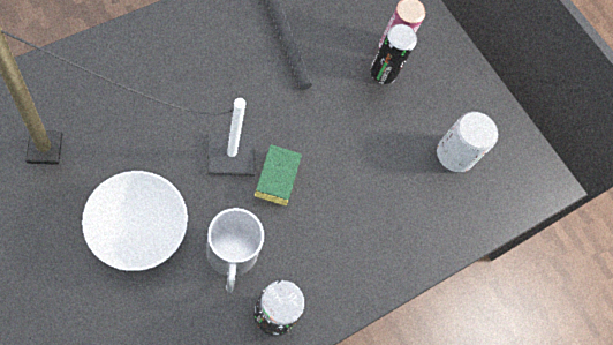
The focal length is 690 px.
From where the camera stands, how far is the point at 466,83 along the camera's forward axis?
4.500ft

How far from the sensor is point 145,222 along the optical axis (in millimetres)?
1160

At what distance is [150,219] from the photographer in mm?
1163

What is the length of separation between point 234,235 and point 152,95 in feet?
1.00

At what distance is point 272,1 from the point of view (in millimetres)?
1341

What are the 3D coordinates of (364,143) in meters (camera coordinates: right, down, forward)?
(0.107, -0.053, 1.287)

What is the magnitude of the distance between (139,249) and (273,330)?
26.0cm

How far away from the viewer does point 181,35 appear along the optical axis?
1309 millimetres

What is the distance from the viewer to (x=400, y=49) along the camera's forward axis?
1.22 m

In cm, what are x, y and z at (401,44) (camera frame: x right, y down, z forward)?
(16.7, -22.5, 122.0)

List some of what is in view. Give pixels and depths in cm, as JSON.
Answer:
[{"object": "can", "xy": [393, 53], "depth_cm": 123.8}, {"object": "mug", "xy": [234, 244], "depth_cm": 117.2}, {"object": "bowl", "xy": [135, 220], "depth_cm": 115.8}, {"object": "jar", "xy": [279, 308], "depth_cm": 104.2}]

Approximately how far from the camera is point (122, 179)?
113.8 cm

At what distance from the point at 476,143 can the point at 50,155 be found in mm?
730

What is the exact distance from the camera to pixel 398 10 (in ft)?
4.10

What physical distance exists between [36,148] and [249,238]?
398 mm
